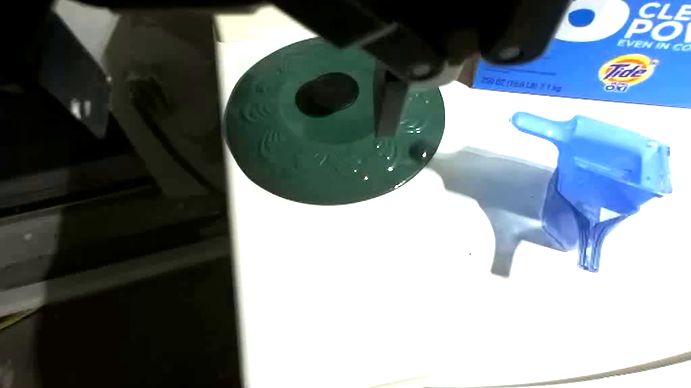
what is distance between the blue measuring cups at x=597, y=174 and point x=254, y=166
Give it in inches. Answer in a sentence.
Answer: I get 12.8 in.
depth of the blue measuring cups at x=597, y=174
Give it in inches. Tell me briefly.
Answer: Estimated at 16.2 in.
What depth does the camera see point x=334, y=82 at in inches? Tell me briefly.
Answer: Estimated at 22.6 in.
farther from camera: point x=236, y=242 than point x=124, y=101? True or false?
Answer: False.
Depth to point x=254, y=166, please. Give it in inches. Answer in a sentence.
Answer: That's 20.8 in.
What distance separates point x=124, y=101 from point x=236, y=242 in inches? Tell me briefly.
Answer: Looks like 29.3 in.
